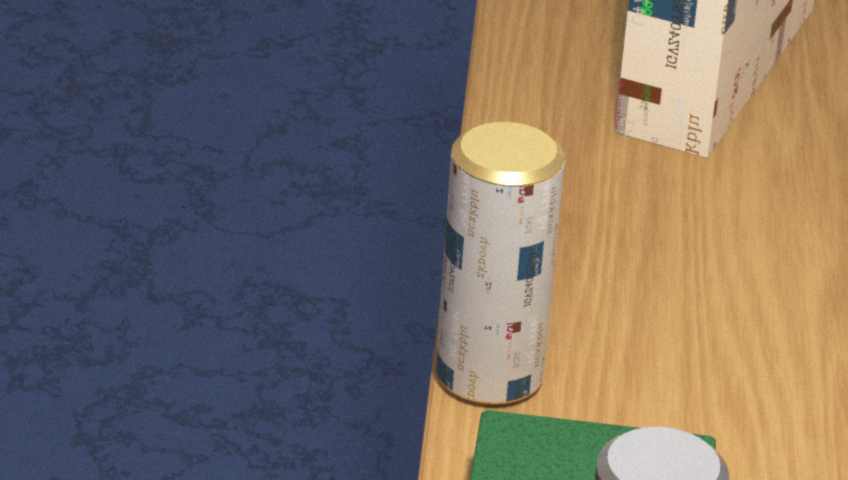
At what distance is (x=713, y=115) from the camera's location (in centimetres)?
155.3

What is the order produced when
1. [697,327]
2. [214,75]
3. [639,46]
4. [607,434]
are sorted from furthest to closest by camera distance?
[214,75]
[639,46]
[697,327]
[607,434]

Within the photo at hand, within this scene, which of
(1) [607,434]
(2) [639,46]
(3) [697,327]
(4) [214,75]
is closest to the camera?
(1) [607,434]

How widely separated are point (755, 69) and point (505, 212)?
14.37 inches

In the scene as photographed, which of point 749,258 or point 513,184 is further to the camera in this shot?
point 749,258

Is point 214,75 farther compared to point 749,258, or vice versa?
point 214,75

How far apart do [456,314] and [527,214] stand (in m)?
0.070

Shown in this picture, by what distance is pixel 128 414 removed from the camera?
7.900 feet

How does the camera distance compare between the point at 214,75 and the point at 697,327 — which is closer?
the point at 697,327

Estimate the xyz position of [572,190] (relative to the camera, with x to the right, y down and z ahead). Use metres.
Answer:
(0.081, -0.027, 1.532)

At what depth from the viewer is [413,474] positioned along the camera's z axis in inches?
92.94

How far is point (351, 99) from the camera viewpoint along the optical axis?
286.9cm

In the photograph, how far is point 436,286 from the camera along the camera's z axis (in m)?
2.596

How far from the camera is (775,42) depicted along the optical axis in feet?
5.403

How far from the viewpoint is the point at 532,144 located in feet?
4.305

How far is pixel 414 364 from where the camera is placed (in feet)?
8.175

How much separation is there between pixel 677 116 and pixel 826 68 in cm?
14.2

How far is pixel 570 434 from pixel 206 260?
4.443 ft

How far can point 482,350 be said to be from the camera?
1.342 m

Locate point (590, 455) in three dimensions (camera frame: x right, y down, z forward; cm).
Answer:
(7.6, 9.8, 127.3)

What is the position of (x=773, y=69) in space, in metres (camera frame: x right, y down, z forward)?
(0.206, -0.101, 1.655)

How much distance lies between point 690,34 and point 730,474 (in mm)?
301

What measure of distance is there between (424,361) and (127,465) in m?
0.300
